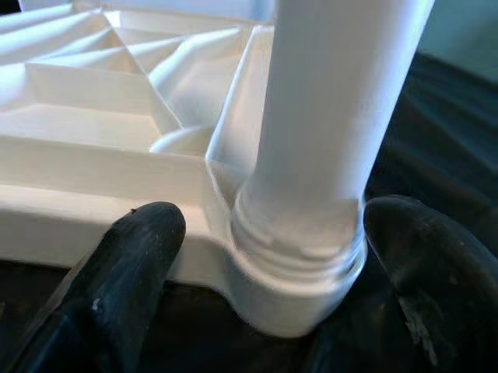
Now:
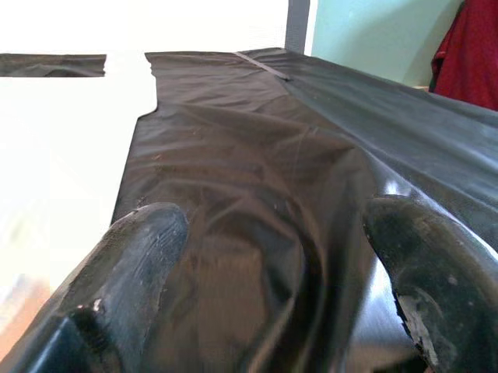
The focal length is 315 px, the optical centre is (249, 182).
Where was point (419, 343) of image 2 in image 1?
on the gripper
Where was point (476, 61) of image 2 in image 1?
out of view
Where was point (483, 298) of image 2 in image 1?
on the gripper
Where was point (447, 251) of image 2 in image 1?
on the gripper
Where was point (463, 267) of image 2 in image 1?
on the gripper
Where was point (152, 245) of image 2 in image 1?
on the gripper
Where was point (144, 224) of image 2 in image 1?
on the gripper
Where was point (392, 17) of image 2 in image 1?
out of view
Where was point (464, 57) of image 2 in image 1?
out of view
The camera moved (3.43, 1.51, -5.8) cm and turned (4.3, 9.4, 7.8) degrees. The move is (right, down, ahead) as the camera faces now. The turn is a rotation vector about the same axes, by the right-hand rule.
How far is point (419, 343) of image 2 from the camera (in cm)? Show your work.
In image 1: it moves with the camera, so can't triangulate
Depth by eye ≈ 7.0 cm
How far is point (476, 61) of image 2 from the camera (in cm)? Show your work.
In image 1: out of view, so can't triangulate
Depth by eye ≈ 84.9 cm
